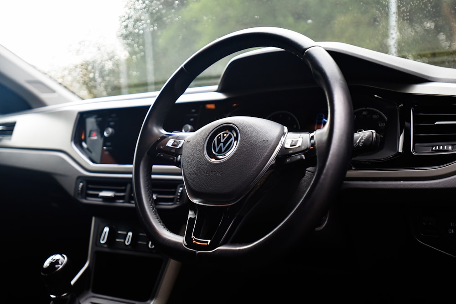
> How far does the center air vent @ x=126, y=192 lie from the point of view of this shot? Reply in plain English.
The camera sees the center air vent @ x=126, y=192 at a depth of 51.2 inches.
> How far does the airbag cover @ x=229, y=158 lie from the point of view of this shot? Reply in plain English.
The camera sees the airbag cover @ x=229, y=158 at a depth of 35.7 inches.
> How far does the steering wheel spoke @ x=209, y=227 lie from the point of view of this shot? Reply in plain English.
The camera sees the steering wheel spoke @ x=209, y=227 at a depth of 35.3 inches.
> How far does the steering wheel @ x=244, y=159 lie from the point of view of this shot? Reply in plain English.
The camera sees the steering wheel @ x=244, y=159 at a depth of 35.2 inches.
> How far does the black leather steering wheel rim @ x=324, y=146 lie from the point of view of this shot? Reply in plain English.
The camera sees the black leather steering wheel rim @ x=324, y=146 at a depth of 33.1 inches.
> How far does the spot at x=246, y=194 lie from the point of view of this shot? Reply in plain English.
The camera sees the spot at x=246, y=194 at a depth of 34.7 inches.
